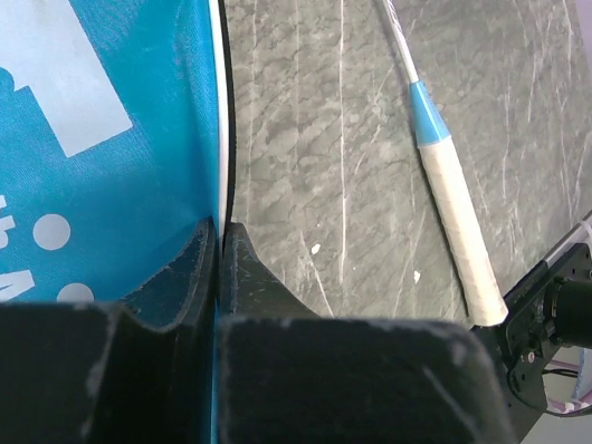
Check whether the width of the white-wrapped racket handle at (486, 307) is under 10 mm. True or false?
false

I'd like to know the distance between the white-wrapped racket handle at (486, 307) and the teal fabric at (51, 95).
Looks like 35.9 cm.

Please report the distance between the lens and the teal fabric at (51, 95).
The teal fabric at (51, 95) sits about 14.5 cm away.

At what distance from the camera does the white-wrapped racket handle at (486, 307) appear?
Close to 35.2 cm.

